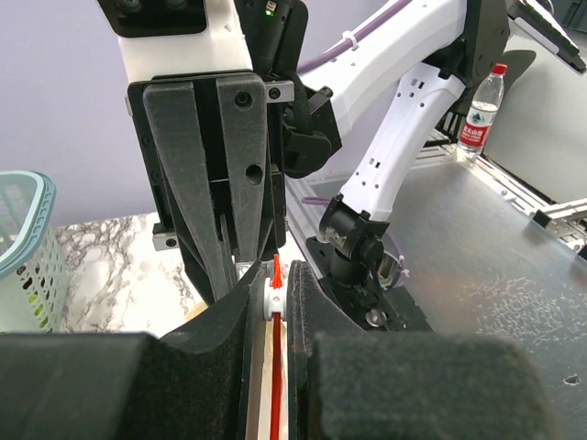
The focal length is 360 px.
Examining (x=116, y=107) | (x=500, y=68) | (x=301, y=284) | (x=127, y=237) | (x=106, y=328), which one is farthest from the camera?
(x=500, y=68)

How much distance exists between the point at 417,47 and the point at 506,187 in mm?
638

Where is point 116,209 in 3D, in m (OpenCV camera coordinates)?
(-0.345, -0.029, 0.682)

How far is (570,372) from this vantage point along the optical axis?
48.7 cm

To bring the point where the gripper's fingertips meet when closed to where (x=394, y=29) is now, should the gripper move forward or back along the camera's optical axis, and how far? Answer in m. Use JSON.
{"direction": "forward", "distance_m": 0.174}

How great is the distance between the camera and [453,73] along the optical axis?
15.28 inches

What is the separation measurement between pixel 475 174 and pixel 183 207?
88.4 cm

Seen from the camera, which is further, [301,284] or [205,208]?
[205,208]

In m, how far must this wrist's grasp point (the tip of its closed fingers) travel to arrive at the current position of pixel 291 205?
0.576

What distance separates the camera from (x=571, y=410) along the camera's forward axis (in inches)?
17.63

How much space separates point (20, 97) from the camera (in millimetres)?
521

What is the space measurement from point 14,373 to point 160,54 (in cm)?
14.6

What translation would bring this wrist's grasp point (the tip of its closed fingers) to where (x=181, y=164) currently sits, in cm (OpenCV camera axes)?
(-4.2, -4.4, 0.4)

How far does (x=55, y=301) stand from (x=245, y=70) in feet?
1.461

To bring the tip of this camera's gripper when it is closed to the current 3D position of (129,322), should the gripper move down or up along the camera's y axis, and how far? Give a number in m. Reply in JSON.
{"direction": "down", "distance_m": 0.116}

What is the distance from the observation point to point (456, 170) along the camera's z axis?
890 mm

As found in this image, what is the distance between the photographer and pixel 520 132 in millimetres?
2248

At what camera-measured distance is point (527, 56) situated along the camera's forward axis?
206.3cm

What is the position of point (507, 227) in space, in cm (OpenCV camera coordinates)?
(42.9, 0.6, 72.7)

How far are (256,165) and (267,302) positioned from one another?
80 millimetres

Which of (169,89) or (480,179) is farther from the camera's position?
(480,179)

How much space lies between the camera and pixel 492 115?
2.897 feet

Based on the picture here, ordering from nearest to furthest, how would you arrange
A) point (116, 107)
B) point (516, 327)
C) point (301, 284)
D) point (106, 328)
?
point (301, 284) → point (106, 328) → point (516, 327) → point (116, 107)

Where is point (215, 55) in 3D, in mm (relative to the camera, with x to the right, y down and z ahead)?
(-35, -73, 153)

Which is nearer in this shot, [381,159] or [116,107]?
[381,159]

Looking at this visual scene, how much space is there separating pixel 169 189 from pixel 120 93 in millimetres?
496

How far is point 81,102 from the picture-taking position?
55.2 cm
